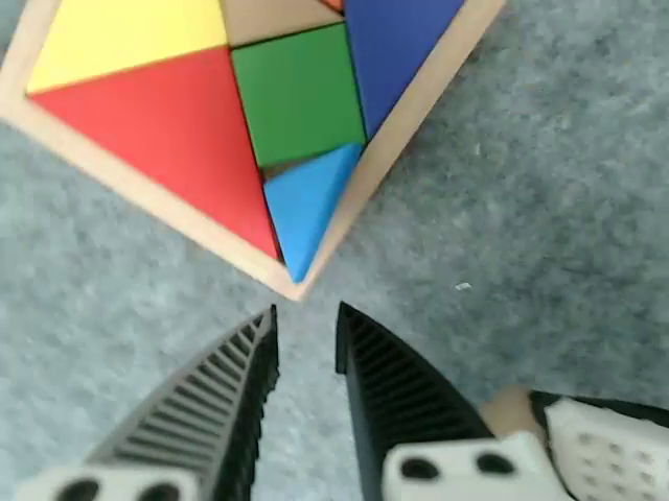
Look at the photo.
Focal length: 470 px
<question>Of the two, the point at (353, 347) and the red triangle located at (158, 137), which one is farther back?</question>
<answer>the red triangle located at (158, 137)</answer>
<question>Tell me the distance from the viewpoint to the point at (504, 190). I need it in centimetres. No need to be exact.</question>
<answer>16 centimetres</answer>
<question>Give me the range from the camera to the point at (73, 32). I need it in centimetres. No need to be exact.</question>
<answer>15 centimetres</answer>
